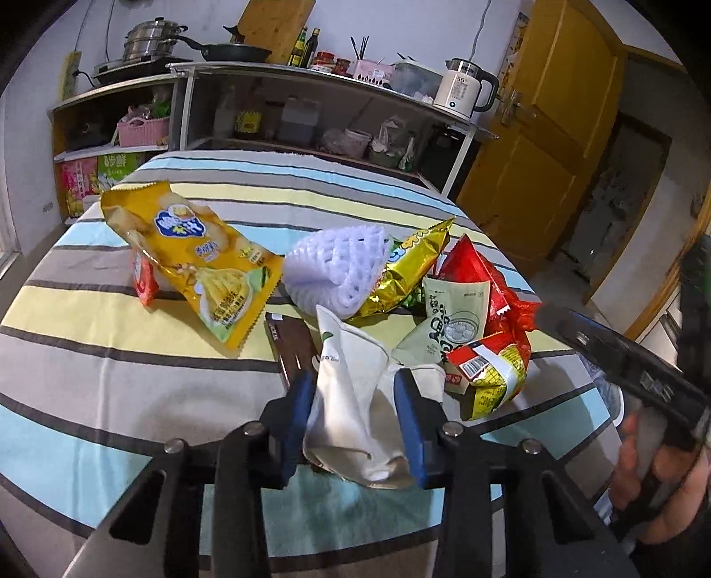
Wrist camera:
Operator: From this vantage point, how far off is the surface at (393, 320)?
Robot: 20.1 centimeters
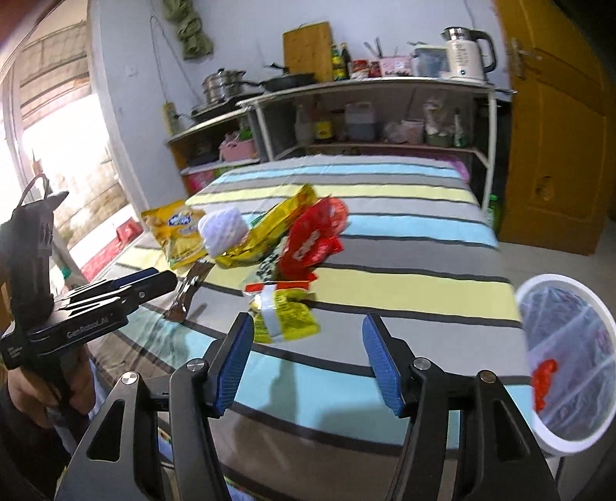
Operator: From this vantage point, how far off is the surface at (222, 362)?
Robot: 7.9 centimeters
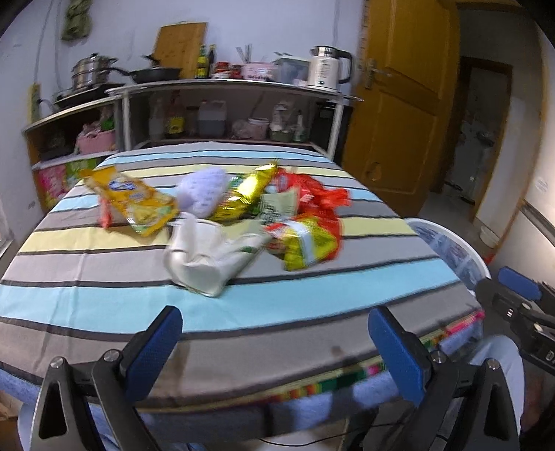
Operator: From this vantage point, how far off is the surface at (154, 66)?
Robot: 83.4 centimeters
